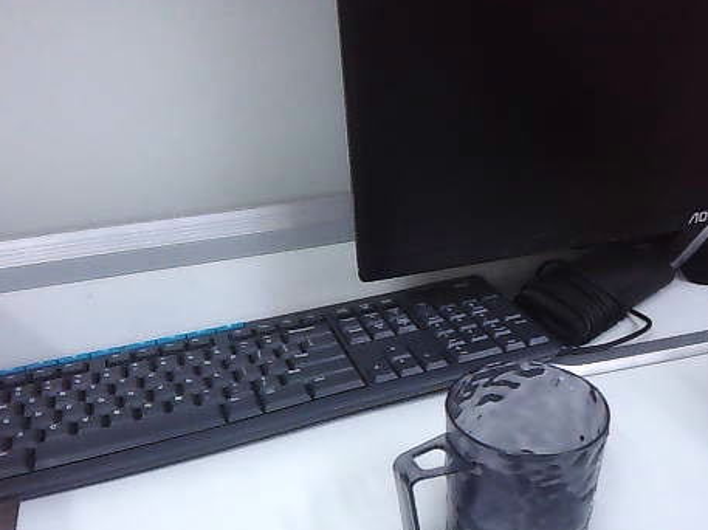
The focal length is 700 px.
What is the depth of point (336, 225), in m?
0.559
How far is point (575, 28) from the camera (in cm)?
44.0
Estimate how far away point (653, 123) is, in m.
0.494
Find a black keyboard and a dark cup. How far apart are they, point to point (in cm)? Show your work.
Black keyboard: at (79, 420), depth ≈ 45.4 cm
Dark cup: at (527, 422), depth ≈ 38.9 cm
Gap across the image ≈ 27.6 cm
Depth gap = 45.4 - 38.9 = 6.5 cm
Distance = √(gap across the image² + depth gap²) = √(27.6² + 6.5²) = 28.4 cm
